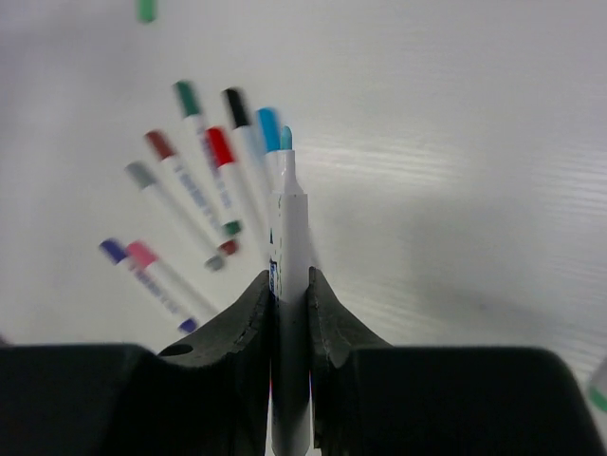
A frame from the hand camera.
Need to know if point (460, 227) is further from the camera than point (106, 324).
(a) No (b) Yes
a
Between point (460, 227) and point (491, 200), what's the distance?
2.0 centimetres
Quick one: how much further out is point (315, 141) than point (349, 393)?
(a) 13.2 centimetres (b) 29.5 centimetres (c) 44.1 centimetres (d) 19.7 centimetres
d
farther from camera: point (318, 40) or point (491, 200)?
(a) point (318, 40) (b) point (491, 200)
a
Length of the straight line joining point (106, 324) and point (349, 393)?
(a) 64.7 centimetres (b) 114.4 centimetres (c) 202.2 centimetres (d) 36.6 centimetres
d
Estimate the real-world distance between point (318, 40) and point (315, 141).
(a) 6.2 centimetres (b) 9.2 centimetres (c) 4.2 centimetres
a
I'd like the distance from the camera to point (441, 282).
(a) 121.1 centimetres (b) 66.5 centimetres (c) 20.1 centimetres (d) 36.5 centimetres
c
